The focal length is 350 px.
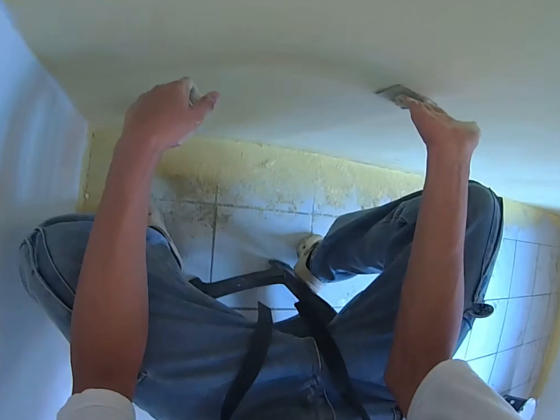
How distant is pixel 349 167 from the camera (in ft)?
3.590

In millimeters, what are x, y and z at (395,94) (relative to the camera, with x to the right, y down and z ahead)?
(187, -188, 513)

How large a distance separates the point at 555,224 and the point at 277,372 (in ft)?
6.672

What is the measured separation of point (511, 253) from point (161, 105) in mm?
1745

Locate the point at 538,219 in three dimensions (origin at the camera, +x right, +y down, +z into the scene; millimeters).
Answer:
(1435, 17, 1513)

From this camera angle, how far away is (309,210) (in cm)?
105.4

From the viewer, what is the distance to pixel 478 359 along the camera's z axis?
1.429 meters

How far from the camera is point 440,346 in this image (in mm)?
349

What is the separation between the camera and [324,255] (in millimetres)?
807

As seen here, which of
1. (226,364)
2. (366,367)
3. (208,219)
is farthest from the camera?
(208,219)

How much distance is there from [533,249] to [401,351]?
1.760 meters

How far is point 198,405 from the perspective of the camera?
1.223ft

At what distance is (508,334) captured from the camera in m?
1.484

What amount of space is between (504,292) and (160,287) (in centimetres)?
170.1

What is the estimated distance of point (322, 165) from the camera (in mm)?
1065

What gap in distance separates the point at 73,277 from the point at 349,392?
378mm

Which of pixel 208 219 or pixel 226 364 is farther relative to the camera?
pixel 208 219

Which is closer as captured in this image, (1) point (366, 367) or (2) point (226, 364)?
(2) point (226, 364)

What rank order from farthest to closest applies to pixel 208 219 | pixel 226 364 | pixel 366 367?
1. pixel 208 219
2. pixel 366 367
3. pixel 226 364

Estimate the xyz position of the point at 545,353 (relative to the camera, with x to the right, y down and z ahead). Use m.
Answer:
(1.772, 0.877, 1.604)

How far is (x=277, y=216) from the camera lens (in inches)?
40.20

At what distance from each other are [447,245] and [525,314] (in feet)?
5.875

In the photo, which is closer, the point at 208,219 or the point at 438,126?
the point at 438,126
